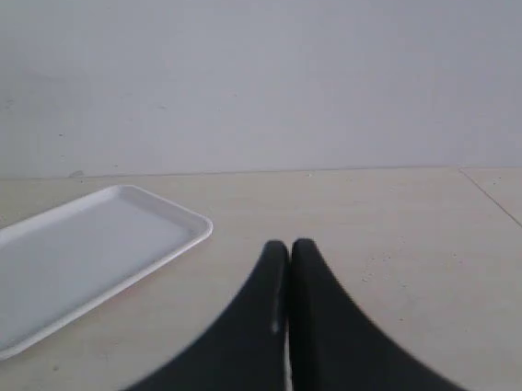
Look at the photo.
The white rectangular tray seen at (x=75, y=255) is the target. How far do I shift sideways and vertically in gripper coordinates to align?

22.9 cm left and 20.4 cm down.

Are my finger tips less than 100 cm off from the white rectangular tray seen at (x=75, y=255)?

Yes.

